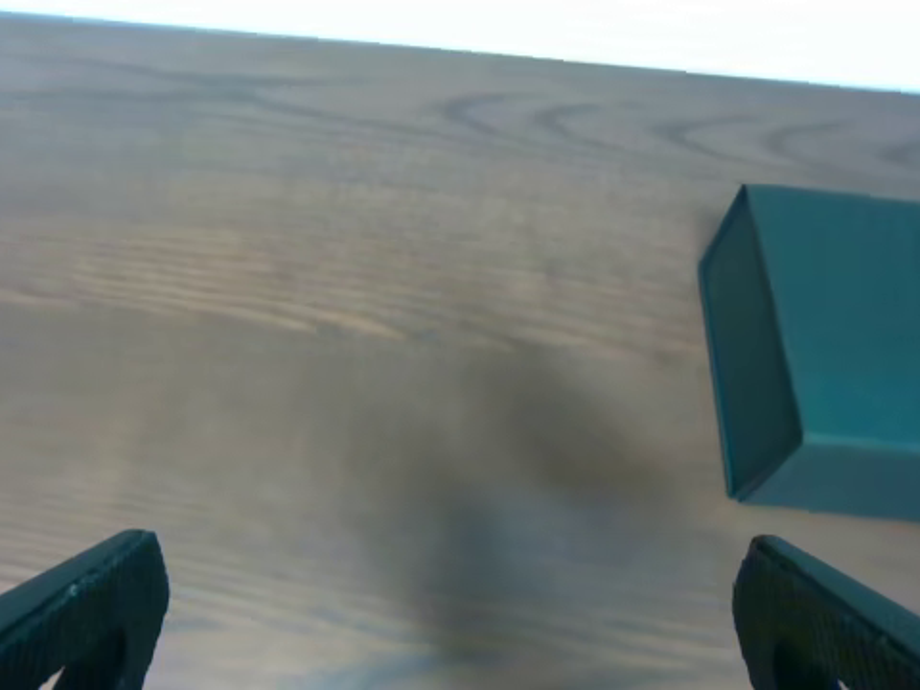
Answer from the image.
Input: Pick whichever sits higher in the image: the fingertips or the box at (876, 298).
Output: the box at (876, 298)
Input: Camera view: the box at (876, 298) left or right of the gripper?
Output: right
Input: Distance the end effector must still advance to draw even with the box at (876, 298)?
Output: 236 millimeters
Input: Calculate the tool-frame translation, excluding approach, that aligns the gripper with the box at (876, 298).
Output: 230 millimeters right / 49 millimeters down
